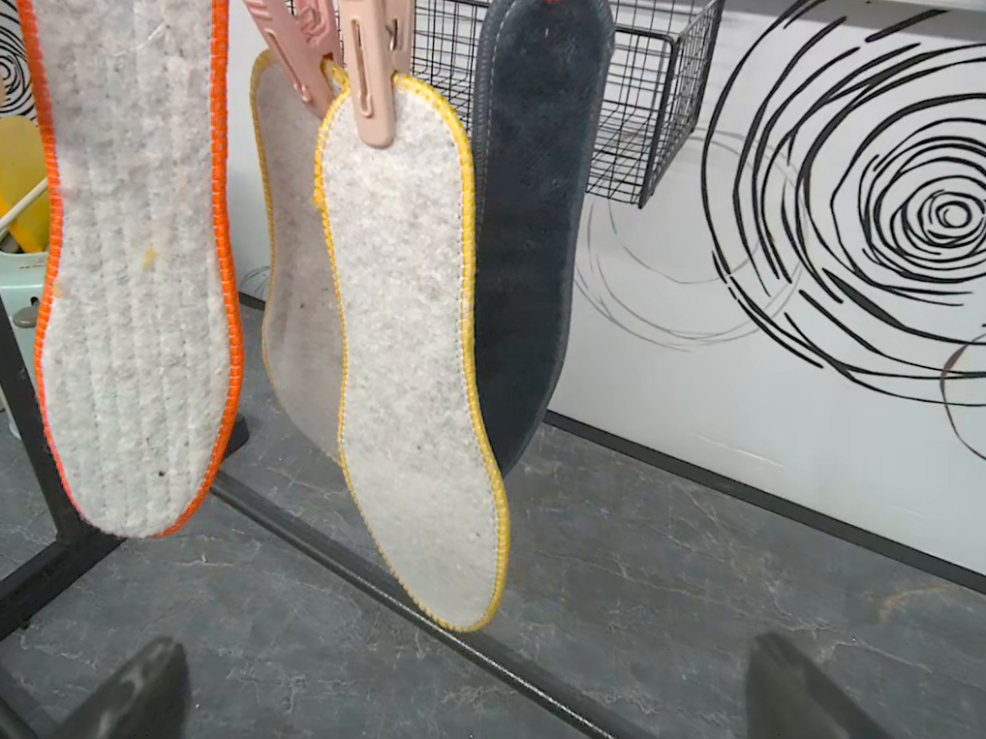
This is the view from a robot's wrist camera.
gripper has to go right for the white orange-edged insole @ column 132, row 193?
no
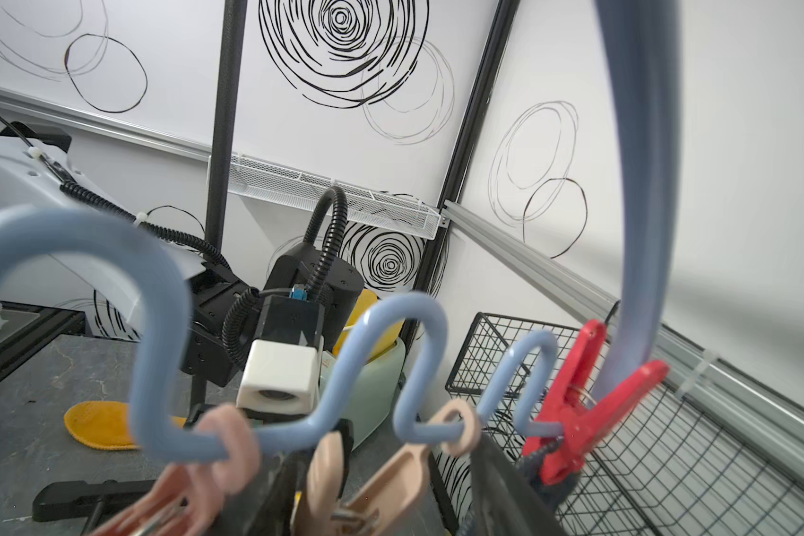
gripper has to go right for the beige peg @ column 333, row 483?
no
